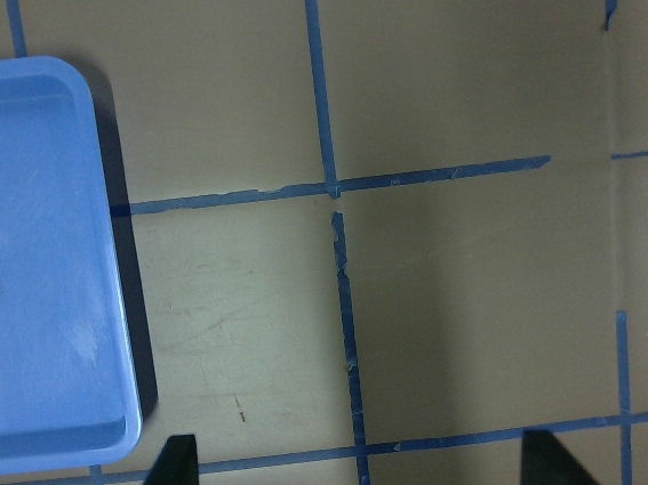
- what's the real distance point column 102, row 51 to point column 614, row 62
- Approximately 0.419 m.
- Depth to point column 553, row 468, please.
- About 0.125 m from the camera.
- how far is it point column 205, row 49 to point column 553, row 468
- About 0.400 m, straight-line.
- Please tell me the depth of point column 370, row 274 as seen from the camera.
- About 0.456 m.
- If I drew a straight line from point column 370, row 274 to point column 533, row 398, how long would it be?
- Roughly 0.185 m in a straight line.
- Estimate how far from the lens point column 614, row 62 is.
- Somewhere near 0.443 m.
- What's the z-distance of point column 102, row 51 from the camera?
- 0.428 m or so.
